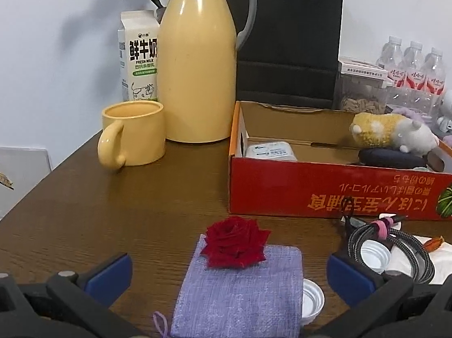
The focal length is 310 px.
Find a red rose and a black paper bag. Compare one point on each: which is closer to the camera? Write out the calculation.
Red rose: at (234, 242), depth ≈ 24.9 cm
Black paper bag: at (288, 37), depth ≈ 56.3 cm
Compare the depths: 24.9 < 56.3
Closer to the camera: red rose
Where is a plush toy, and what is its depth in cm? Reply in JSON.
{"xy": [390, 132], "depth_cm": 40.8}
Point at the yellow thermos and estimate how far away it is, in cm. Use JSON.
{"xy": [199, 71], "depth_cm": 46.2}
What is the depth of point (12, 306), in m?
0.068
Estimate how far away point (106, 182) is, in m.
0.398
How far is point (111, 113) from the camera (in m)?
0.449
